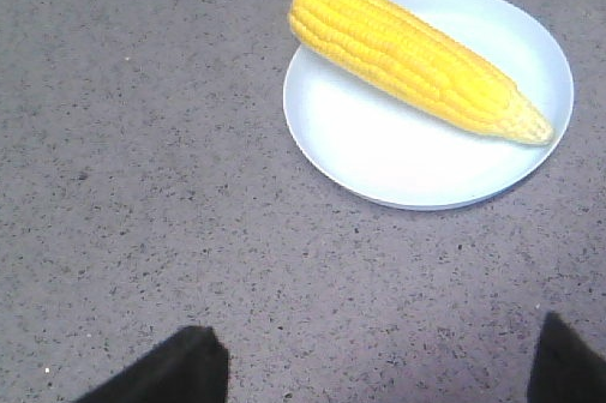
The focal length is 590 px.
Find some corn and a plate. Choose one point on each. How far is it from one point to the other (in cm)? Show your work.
Corn: at (342, 19), depth ≈ 35.8 cm
Plate: at (395, 155), depth ≈ 36.8 cm
Offset across the image ≈ 8.7 cm
Depth offset = 36.8 - 35.8 = 1.0 cm
Total distance = √(offset across the image² + depth offset²) = √(8.7² + 1.0²) = 8.8 cm
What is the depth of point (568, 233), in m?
0.340
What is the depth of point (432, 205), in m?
0.336
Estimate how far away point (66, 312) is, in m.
0.333
